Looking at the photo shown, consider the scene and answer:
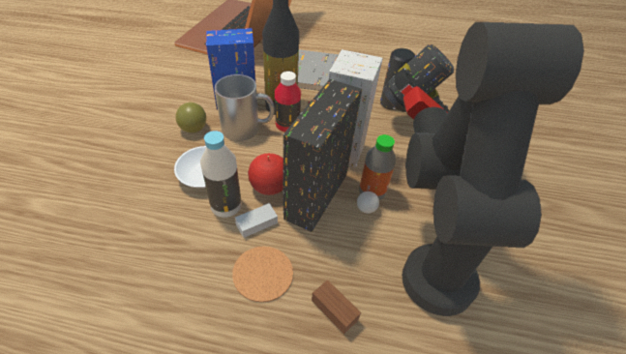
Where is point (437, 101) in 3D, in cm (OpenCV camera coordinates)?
(24.5, -15.1, 79.6)

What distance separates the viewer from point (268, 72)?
83.0cm

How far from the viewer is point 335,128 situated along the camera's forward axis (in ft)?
1.883

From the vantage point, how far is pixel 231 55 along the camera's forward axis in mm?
813

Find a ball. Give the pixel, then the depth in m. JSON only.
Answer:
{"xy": [191, 117], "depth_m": 0.803}

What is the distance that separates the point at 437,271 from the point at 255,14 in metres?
0.735

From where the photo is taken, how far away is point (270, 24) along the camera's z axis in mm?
762

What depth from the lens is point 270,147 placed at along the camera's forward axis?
833 mm

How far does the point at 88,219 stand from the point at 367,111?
54.2 cm

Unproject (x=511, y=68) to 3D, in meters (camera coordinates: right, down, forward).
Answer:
(0.198, -0.109, 0.410)

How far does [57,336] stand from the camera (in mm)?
542

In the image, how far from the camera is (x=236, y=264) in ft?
2.088

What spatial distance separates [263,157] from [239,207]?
0.340 feet

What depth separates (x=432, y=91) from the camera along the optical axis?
0.828 metres

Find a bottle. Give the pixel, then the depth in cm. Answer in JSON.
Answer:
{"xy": [286, 102], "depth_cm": 80.7}

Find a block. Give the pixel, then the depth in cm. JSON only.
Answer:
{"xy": [256, 220], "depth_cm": 67.8}

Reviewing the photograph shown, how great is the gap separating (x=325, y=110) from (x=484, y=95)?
23.0 centimetres
